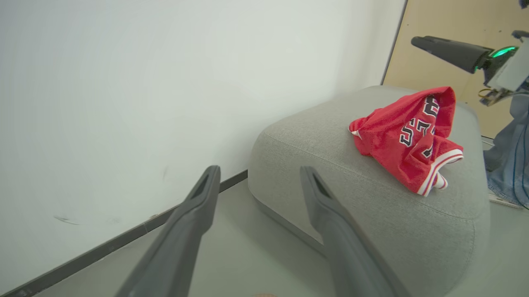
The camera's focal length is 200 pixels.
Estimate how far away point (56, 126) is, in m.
0.408
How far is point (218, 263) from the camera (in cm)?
58.3
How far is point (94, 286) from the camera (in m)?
0.500
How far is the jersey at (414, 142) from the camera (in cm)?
38.1
